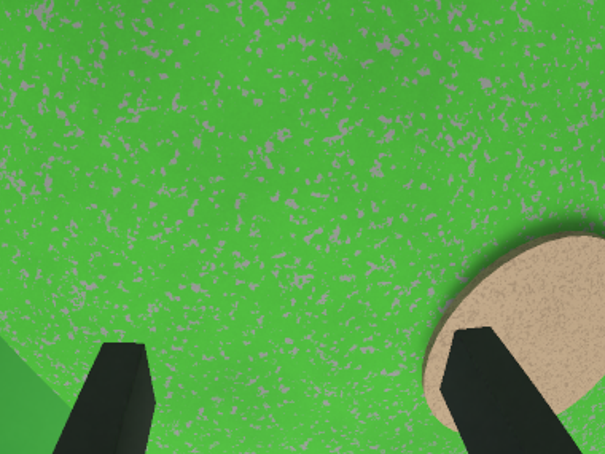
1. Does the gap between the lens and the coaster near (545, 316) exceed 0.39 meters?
no
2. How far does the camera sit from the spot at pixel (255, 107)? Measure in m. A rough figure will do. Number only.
0.12
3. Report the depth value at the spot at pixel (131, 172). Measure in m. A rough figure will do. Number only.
0.13
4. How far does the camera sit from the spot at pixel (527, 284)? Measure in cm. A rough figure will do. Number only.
15
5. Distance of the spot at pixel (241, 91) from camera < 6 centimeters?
no
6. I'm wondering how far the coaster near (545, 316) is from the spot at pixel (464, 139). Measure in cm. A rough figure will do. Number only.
8
